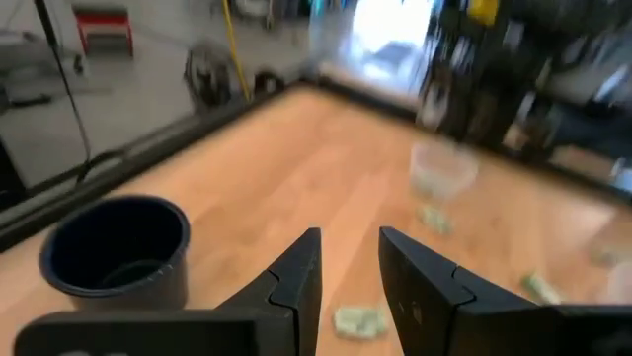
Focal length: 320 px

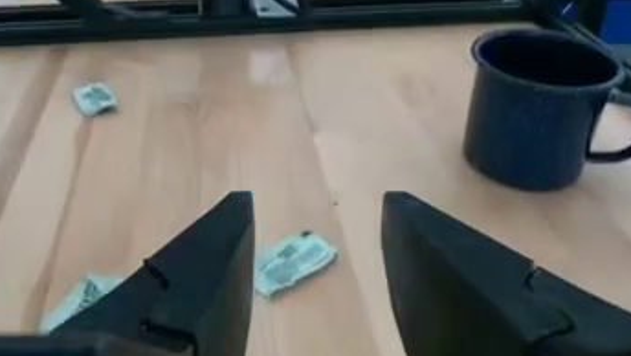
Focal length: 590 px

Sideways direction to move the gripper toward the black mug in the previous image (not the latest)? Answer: left
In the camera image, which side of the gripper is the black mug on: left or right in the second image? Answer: right
